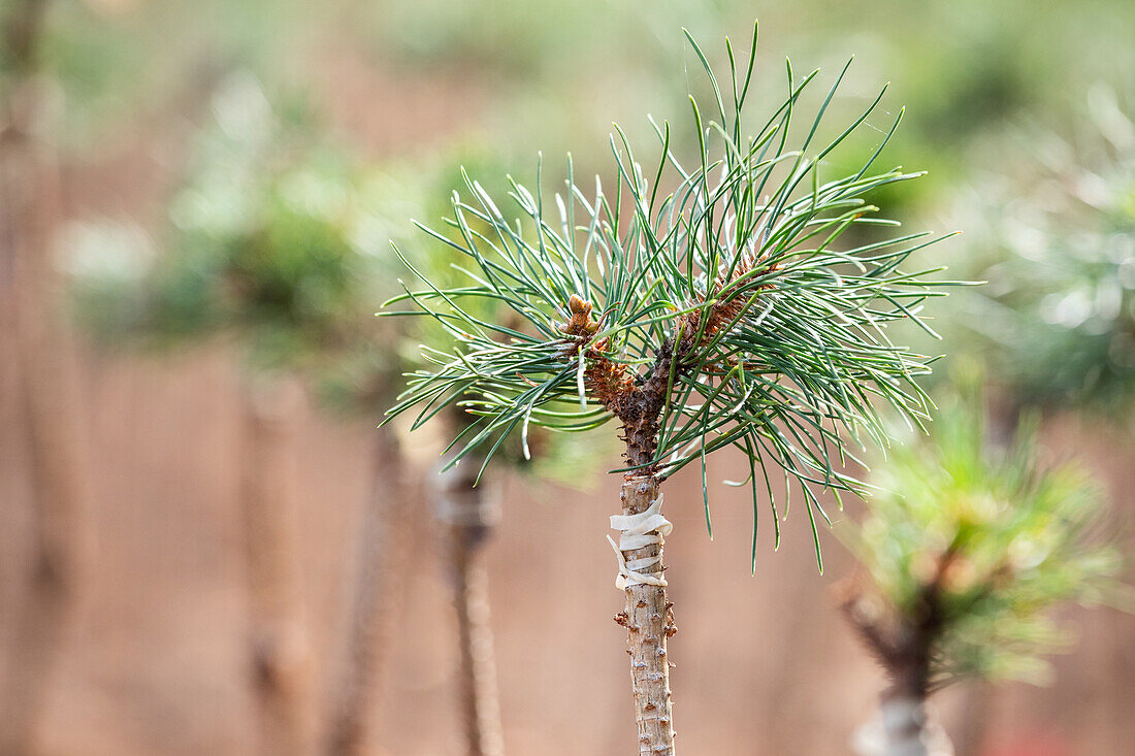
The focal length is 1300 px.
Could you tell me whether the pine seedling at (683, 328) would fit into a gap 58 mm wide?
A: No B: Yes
A

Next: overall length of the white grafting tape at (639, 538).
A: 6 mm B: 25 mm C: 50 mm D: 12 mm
B

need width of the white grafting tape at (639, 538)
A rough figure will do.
14 mm.

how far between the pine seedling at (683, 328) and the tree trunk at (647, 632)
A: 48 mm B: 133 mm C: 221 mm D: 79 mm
D

